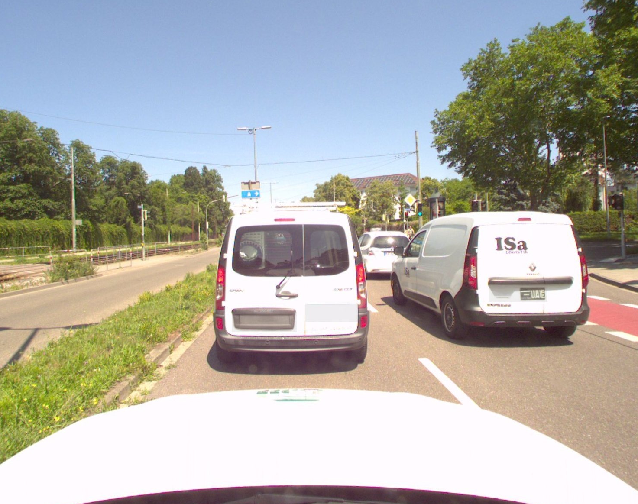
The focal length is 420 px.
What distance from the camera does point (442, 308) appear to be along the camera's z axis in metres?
6.45

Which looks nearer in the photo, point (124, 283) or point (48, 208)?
point (124, 283)

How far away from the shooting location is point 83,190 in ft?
139

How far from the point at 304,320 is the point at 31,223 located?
38.3 m

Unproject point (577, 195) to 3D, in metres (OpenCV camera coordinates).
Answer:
(41.28, -9.08, 71.51)

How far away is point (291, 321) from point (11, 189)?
147 ft

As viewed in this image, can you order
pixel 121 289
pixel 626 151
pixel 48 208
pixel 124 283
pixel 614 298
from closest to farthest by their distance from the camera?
pixel 614 298 → pixel 121 289 → pixel 124 283 → pixel 626 151 → pixel 48 208

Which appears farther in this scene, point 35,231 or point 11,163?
point 11,163

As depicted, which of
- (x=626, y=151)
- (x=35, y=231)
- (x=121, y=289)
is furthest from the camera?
(x=626, y=151)

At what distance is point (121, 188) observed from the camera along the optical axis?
201ft

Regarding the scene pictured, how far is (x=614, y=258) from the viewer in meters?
21.4

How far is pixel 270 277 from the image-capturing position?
452cm

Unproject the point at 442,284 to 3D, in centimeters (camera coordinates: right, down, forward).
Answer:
(176, 45, 634)

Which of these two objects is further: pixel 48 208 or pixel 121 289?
pixel 48 208

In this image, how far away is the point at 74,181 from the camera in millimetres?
41274

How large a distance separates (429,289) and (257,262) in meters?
3.35

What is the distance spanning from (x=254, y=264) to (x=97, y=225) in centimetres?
4895

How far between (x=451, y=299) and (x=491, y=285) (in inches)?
23.5

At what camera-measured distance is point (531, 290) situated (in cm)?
566

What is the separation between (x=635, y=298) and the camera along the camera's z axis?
9.69 meters

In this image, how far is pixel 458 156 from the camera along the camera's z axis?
42153 millimetres

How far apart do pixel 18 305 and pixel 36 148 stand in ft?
118

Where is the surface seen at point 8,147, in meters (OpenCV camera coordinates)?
(-29.96, -9.87, 37.36)
